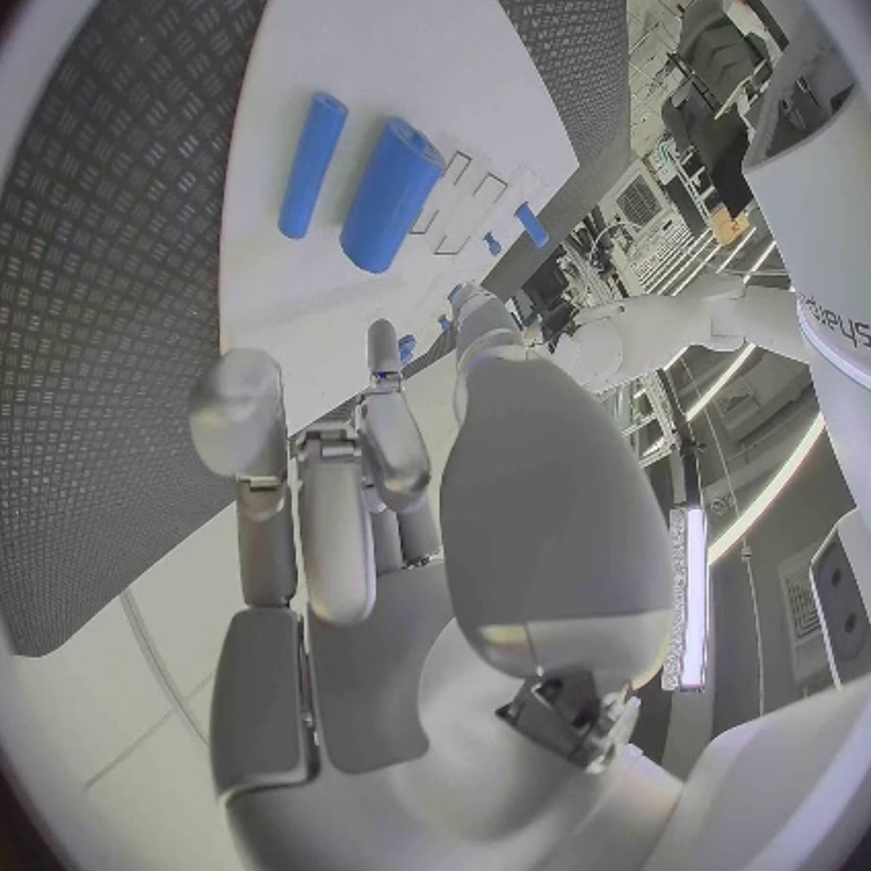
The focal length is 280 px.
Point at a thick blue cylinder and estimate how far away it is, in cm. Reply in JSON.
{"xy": [405, 165], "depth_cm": 10.2}
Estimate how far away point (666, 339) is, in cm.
36.7
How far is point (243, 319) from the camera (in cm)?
12.9
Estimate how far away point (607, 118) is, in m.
0.232
